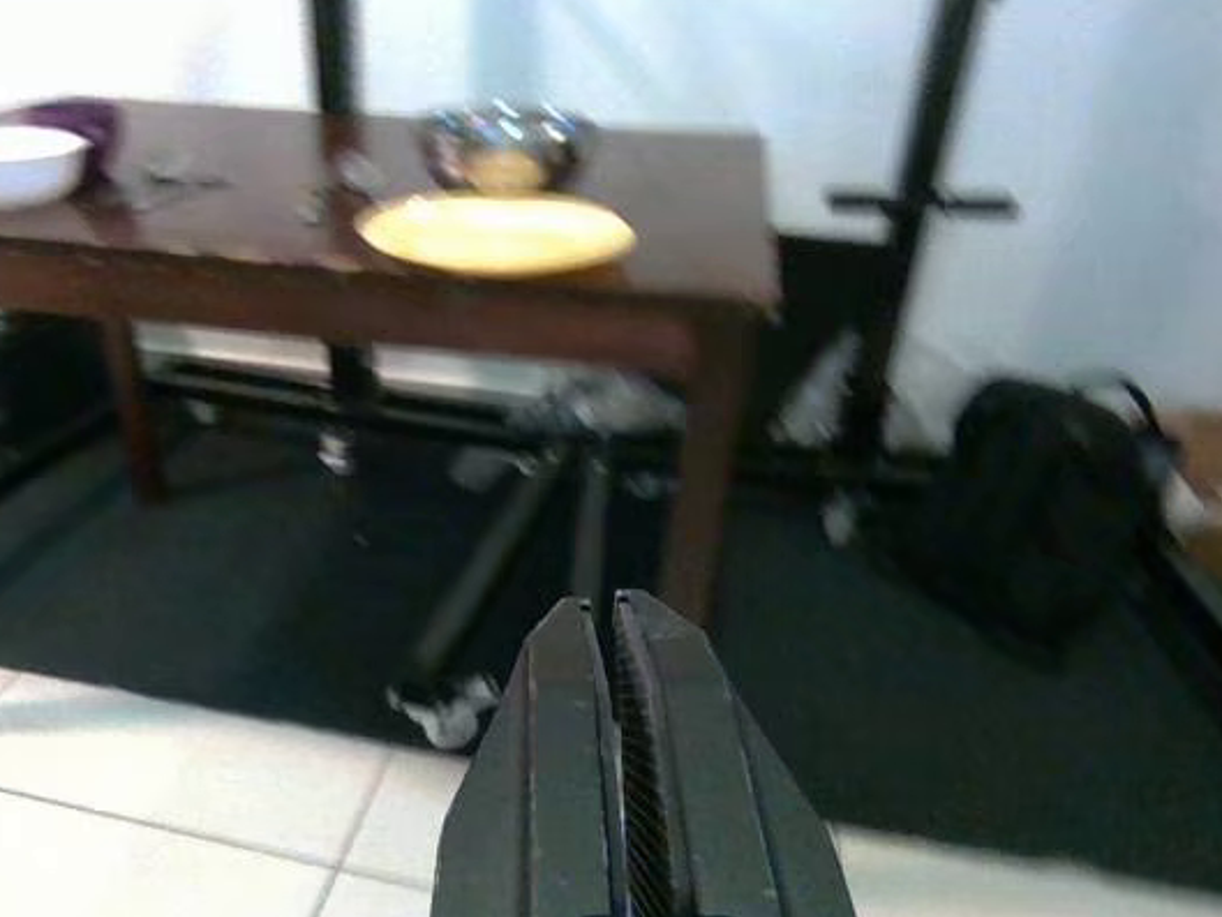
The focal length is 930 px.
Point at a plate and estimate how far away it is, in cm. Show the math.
Position in the image: (458, 232)
Edge pixels: (358, 231), (633, 238)
Span in pixels = √((633 − 358)² + (238 − 231)²) = 275 px
Physical span ≈ 19.7 cm
Distance from the camera = focal length × physical span / span in pixels = 930 × 19.7 / 275 = 66.6 cm
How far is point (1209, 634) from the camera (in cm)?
111.3
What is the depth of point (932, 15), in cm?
116.1
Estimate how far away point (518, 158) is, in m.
0.724
